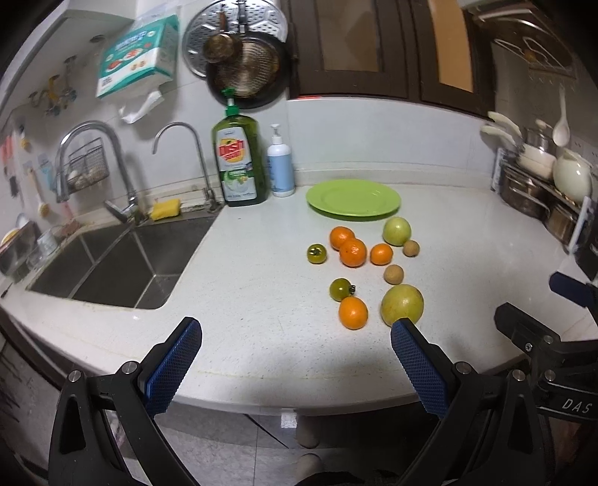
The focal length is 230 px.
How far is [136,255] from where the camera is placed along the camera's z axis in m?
0.614

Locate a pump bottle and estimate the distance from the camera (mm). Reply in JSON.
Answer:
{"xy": [280, 168], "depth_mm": 534}

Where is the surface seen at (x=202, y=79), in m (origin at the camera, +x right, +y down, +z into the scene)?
(-0.257, -0.480, 0.457)

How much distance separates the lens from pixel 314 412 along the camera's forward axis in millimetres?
184

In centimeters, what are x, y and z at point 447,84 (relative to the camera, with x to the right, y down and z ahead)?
(49.3, -55.2, 47.2)

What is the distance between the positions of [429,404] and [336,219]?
0.418m

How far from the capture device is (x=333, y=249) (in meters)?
0.375

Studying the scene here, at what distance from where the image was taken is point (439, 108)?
0.484 meters

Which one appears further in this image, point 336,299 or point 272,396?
point 336,299

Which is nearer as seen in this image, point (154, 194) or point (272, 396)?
point (272, 396)

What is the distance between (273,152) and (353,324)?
0.439 metres

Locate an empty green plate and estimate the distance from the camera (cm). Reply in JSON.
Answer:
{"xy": [353, 197], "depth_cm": 53.7}

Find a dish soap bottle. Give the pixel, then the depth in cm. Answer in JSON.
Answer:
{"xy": [239, 165], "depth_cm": 49.3}

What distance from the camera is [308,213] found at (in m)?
0.491

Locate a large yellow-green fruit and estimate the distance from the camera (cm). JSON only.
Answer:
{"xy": [402, 304], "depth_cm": 21.8}

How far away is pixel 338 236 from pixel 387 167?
393mm

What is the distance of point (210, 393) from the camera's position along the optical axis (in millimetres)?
192

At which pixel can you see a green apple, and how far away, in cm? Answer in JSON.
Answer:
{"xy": [396, 231], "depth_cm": 34.9}

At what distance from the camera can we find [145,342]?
0.242 m

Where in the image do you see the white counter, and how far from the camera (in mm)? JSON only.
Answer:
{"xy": [243, 299], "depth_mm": 300}

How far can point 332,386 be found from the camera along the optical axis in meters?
0.194

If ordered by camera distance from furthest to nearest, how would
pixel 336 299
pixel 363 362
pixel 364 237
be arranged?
pixel 364 237 → pixel 336 299 → pixel 363 362

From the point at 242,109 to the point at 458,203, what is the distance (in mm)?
639
